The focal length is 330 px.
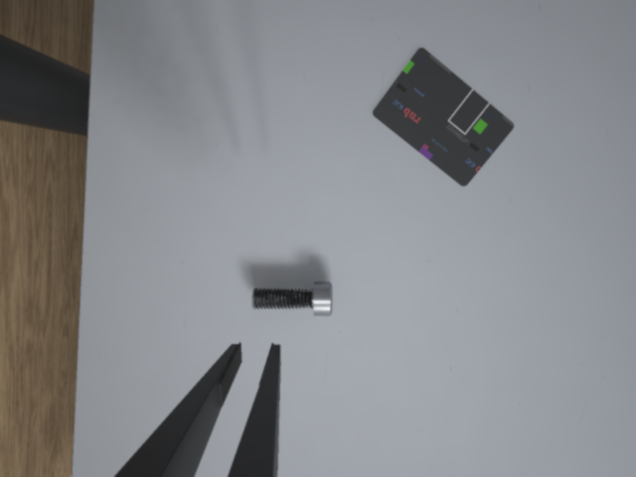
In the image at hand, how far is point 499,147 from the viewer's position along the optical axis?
9.04 inches

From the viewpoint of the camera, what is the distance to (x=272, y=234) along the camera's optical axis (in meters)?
0.242

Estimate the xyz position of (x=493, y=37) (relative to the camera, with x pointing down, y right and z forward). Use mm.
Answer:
(-134, 117, 217)

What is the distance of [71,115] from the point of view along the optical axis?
1.377 feet

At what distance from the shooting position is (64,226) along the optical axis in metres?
0.683

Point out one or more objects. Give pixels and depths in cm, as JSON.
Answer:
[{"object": "card", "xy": [442, 117], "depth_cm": 22.6}, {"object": "bolt", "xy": [295, 298], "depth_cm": 23.1}]

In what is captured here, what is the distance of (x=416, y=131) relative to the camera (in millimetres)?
227

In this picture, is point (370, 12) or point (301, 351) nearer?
point (370, 12)

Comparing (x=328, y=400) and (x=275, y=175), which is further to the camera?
(x=328, y=400)

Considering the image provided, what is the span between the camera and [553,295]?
0.249 m

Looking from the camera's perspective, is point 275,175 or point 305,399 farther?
point 305,399

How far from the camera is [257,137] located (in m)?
0.230

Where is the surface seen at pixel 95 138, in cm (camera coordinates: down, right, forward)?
(-7.1, -15.8, 23.1)

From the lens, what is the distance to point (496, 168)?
0.762 ft

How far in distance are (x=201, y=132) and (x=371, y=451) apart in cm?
28.9

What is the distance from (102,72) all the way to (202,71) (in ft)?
0.225

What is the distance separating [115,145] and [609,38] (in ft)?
1.133

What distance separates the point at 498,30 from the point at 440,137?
77mm
